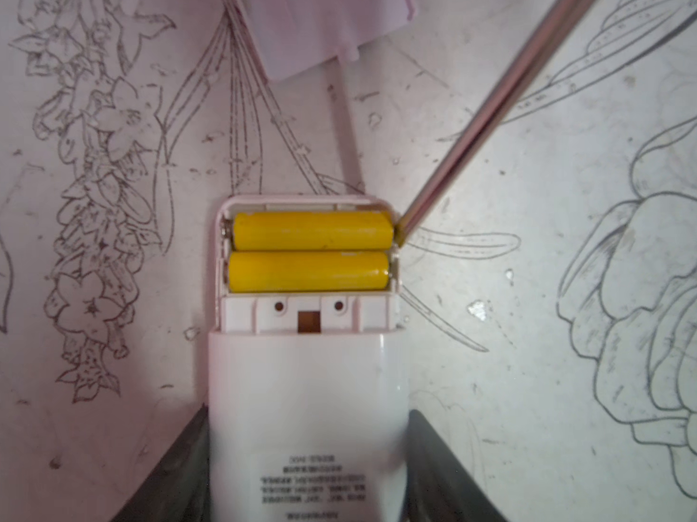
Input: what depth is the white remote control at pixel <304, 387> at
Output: It's about 3.2 inches away.
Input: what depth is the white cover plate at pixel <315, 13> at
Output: It's about 3.6 inches away.
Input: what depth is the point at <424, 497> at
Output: It's about 3.2 inches away.
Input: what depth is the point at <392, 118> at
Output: It's about 3.9 inches away.
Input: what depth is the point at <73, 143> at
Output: It's about 3.3 inches away.
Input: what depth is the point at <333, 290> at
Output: It's about 3.4 inches away.
